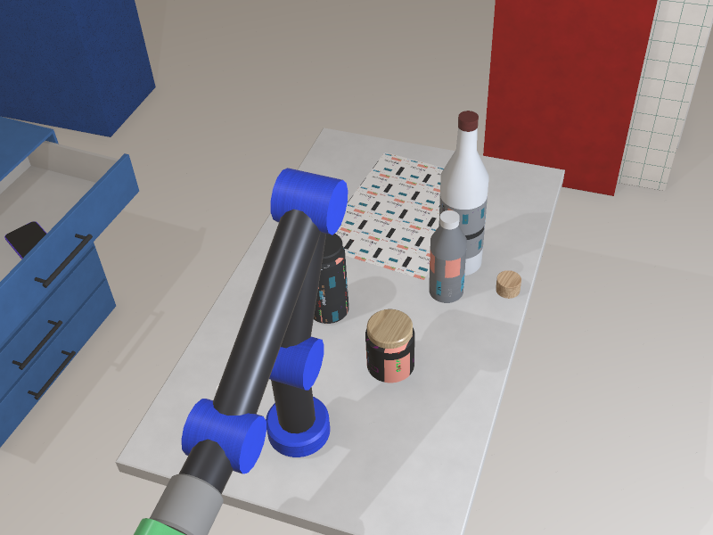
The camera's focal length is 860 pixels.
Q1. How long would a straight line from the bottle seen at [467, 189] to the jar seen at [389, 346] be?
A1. Close to 0.28 m.

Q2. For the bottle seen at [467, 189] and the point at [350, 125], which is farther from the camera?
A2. The point at [350, 125] is the farther one.

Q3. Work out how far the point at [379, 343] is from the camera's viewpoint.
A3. Close to 1.25 m.

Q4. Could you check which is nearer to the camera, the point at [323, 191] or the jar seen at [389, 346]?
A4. The point at [323, 191], it seems.

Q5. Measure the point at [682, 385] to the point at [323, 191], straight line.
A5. ~1.46 m

